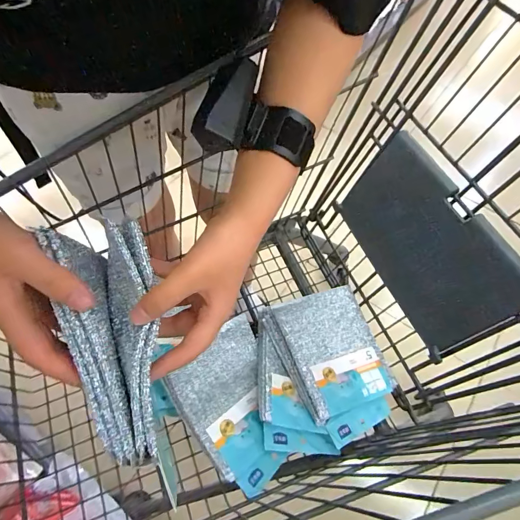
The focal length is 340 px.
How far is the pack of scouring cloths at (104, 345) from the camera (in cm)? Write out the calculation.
Edges: (106, 222), (177, 483)
Physical size ≈ 18.4 cm
Size in pixels = √((177 - 106)² + (483 - 222)²) = 270 px
Depth = focal length · physical size / size in pixels = 340 · 18.4 / 270 = 23.2 cm
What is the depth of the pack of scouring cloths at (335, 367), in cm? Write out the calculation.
Edges: (340, 286), (339, 449)
Physical size ≈ 24.6 cm
Size in pixels = √((340 - 339)² + (449 - 286)²) = 163 px
Depth = focal length · physical size / size in pixels = 340 · 24.6 / 163 = 51.3 cm
